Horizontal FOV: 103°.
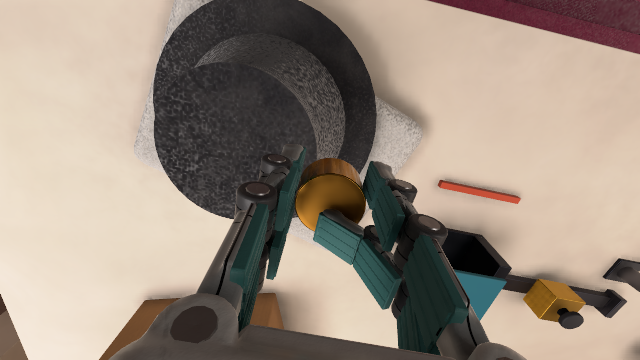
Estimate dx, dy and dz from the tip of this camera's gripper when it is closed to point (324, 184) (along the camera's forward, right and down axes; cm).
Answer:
(-0.3, -0.3, -1.1)

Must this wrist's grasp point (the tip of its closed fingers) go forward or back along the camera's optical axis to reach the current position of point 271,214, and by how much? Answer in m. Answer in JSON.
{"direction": "back", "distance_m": 0.052}

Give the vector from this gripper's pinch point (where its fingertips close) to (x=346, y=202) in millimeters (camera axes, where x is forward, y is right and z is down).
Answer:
(1, 10, 0)

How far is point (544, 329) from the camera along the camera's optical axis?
697 mm

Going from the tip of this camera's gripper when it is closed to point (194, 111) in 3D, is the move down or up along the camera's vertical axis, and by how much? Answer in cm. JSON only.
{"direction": "up", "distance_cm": 8.5}

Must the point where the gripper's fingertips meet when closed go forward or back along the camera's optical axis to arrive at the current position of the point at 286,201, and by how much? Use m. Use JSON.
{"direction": "back", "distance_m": 0.047}

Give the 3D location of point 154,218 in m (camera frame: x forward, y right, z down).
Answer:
(0.582, -0.375, 0.087)

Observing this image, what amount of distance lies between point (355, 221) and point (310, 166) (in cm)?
4.4

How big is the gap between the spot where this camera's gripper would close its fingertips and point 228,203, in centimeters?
20.1

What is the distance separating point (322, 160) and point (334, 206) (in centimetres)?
3.1

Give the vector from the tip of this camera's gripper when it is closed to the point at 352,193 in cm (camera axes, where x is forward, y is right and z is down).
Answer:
(-0.1, 1.3, -0.6)

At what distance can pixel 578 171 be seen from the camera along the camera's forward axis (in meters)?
0.51

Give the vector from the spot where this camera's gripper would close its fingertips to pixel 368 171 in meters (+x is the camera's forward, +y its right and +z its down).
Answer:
(0.010, 0.024, -0.018)

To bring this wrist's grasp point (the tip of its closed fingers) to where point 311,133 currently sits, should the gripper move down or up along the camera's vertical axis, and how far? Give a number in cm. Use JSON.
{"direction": "up", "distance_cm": 6.3}

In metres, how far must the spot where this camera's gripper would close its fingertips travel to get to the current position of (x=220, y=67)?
0.19

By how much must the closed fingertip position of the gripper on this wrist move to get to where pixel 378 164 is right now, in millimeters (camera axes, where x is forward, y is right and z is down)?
(2, 28, -22)

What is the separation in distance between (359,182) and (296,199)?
3.9cm

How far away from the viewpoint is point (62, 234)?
60.8cm

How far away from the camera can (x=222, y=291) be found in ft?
0.20

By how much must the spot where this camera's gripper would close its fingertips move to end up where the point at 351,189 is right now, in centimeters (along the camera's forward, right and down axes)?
(-0.2, 1.2, -0.8)
